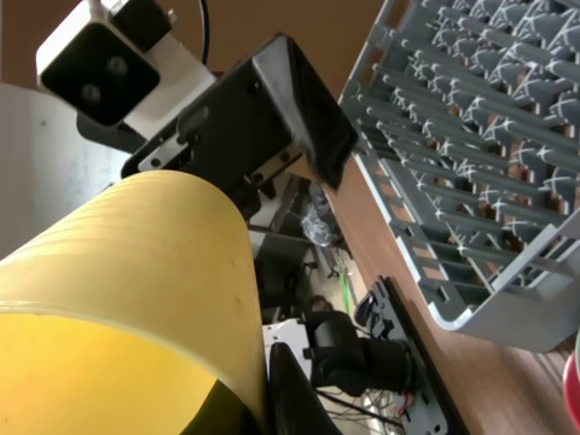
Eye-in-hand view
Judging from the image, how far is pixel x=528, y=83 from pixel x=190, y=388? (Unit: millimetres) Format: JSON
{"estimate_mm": 451}
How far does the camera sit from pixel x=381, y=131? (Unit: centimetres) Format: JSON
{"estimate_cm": 65.7}
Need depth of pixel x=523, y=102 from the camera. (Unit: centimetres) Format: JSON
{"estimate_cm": 44.9}
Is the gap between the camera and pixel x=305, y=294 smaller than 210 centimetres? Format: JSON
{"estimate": false}
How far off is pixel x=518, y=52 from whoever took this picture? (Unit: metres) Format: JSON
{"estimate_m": 0.421}
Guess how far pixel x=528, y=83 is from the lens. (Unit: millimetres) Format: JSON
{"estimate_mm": 418}
